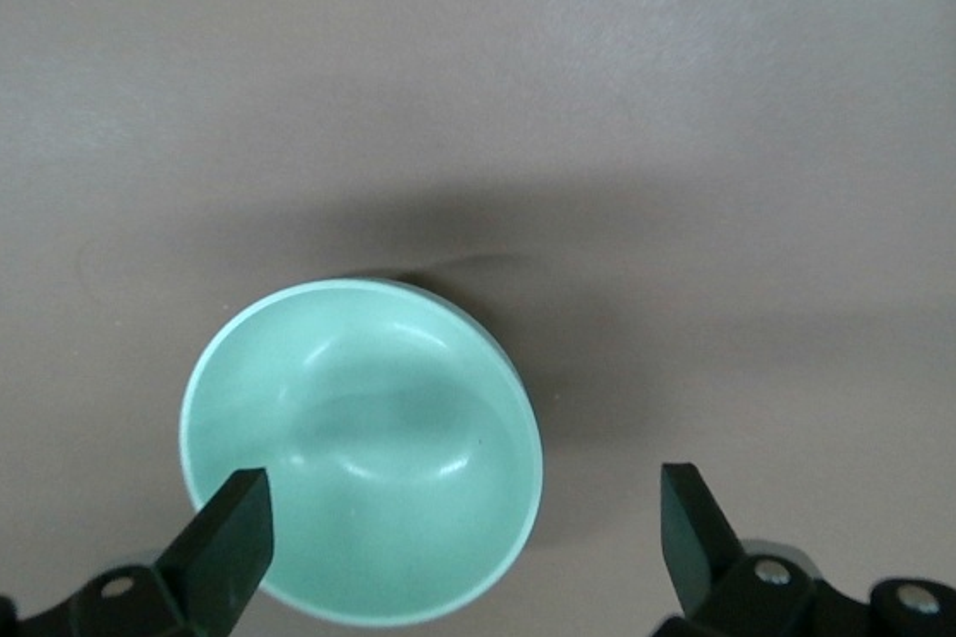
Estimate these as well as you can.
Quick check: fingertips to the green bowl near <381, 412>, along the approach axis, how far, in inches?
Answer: 4.6
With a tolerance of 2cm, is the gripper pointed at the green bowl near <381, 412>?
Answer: Nope.
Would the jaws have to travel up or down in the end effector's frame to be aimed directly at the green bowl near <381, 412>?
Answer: down
